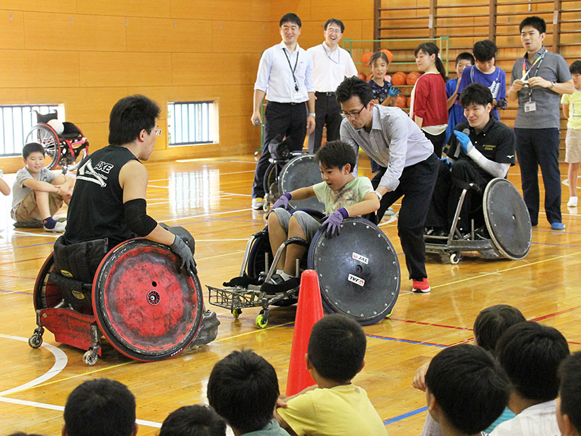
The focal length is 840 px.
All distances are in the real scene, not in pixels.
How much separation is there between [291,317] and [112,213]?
135 cm

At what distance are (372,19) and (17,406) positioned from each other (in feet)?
43.0

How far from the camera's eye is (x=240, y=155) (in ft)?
52.9

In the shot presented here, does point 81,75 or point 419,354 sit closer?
point 419,354

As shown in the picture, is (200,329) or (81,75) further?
(81,75)

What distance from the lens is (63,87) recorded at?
13.4 m

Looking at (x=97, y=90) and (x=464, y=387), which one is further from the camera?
(x=97, y=90)

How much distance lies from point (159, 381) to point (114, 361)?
43cm

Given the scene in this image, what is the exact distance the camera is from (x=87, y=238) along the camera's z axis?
13.5 ft

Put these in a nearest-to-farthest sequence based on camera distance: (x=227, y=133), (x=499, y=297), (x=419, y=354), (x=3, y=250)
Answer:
(x=419, y=354)
(x=499, y=297)
(x=3, y=250)
(x=227, y=133)

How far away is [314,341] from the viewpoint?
262cm

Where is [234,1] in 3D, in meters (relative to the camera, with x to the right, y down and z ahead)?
(-1.05, -4.06, 15.80)

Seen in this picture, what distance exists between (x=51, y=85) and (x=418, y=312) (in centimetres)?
973

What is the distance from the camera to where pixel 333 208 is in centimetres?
490

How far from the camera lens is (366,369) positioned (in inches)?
154

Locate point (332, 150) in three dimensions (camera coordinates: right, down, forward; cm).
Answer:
(24, -38, 474)

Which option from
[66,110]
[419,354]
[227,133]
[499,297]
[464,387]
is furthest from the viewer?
[227,133]

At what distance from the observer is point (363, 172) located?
40.5ft

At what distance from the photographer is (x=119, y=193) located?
4.11 meters

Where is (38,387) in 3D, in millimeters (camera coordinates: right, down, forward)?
(-1110, 745, 3702)

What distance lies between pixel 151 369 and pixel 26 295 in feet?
5.87

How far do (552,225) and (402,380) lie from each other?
14.4 feet

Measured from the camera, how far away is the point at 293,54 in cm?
913
